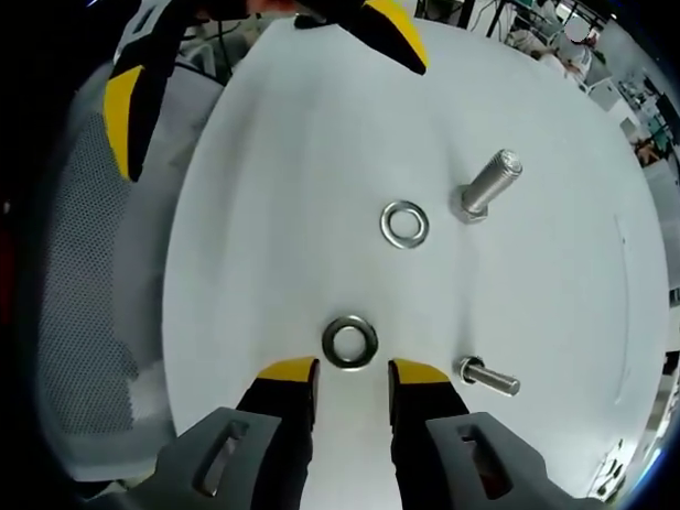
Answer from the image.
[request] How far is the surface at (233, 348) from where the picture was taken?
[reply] 0.144 m.
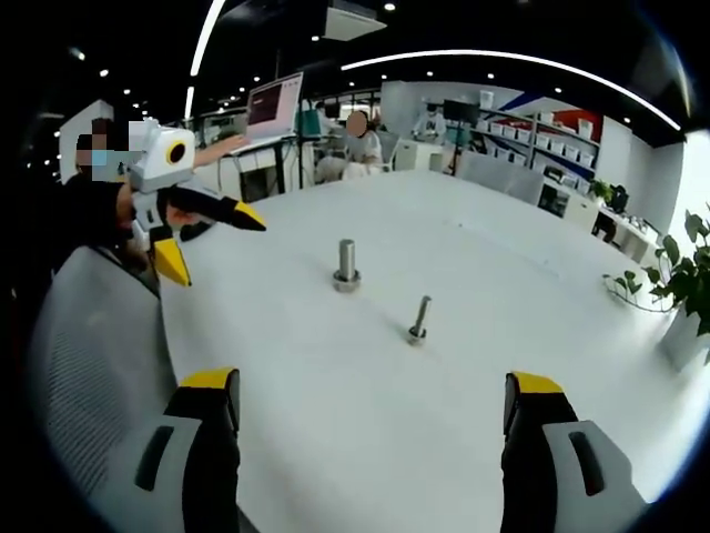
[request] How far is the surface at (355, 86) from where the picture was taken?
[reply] 4.136 m.
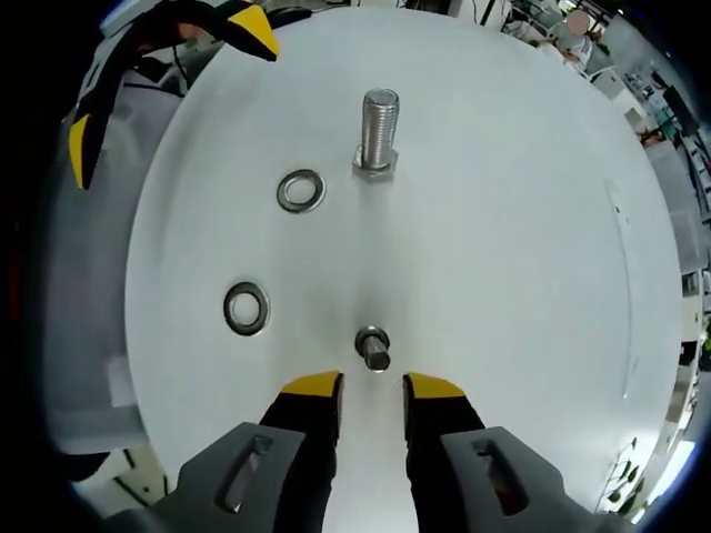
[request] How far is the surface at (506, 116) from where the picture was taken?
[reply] 0.176 m.
